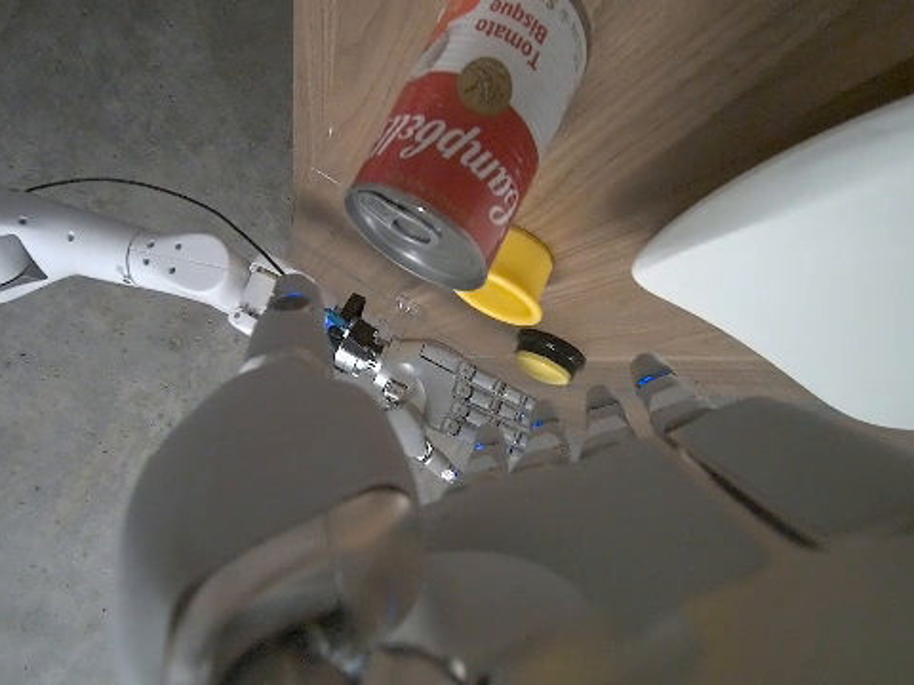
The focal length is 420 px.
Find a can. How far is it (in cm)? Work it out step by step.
Location: (465, 139)
Opposite edges: (401, 91), (539, 160)
Size in the image = √((539 − 401)² + (160 − 91)²) = 154 px
Real size ≈ 5.8 cm
Distance from the camera = focal length × real size ÷ size in the image = 420 × 5.8 ÷ 154 = 15.8 cm
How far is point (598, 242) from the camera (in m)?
0.29
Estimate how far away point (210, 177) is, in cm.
96.6
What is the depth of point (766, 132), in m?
0.17
